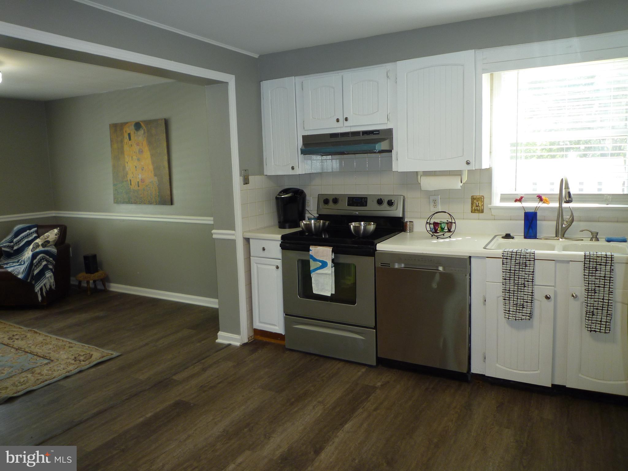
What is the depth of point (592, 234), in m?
2.922
